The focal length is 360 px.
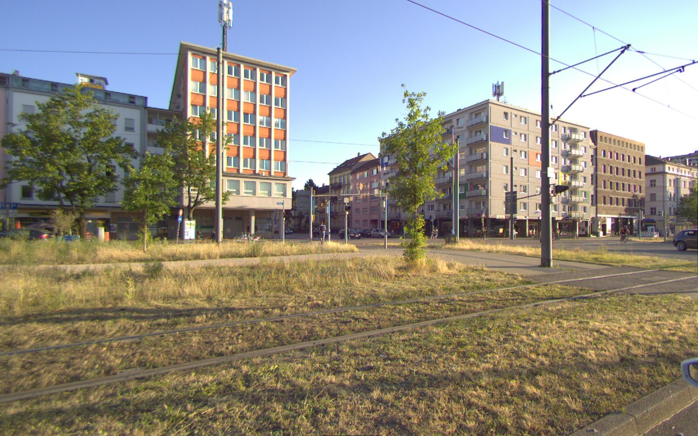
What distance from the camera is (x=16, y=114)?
109 ft

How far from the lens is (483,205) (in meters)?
56.3

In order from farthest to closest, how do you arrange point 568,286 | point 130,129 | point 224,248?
point 130,129
point 224,248
point 568,286

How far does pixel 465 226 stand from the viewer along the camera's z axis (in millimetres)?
63730

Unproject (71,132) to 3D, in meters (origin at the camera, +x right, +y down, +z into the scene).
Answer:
(-27.38, -8.32, 34.94)

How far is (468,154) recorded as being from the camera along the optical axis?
192 ft

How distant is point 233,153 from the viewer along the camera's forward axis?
45.9 meters

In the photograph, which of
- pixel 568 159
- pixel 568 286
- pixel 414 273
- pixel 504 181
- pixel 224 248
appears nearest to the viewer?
pixel 568 286

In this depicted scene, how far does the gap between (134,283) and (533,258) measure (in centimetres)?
1447

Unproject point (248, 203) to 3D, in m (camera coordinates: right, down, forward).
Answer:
(-13.29, -2.12, 46.29)

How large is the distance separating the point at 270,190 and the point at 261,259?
3606cm

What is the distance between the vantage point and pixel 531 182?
61.8 meters

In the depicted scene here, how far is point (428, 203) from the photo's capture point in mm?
67981

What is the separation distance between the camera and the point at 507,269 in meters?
11.7

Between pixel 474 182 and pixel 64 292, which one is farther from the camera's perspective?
pixel 474 182

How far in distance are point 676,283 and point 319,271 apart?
9657mm

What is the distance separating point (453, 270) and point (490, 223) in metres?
60.1

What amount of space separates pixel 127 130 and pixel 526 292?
51.2 meters

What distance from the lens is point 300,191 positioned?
42617 millimetres

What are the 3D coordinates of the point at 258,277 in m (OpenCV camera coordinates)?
(-2.36, 1.39, 9.05)

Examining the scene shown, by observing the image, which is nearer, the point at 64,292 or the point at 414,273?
the point at 64,292

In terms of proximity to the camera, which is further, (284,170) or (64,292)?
(284,170)

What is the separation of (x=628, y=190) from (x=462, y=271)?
90000 millimetres
